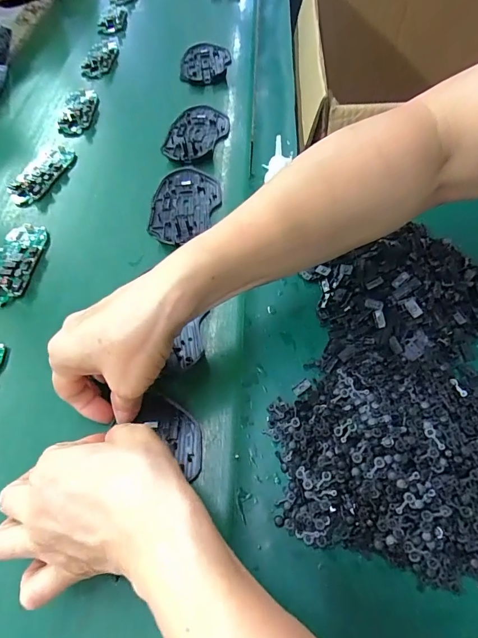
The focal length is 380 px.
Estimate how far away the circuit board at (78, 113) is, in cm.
51.9
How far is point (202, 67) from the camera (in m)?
0.551
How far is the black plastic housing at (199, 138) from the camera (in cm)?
47.2
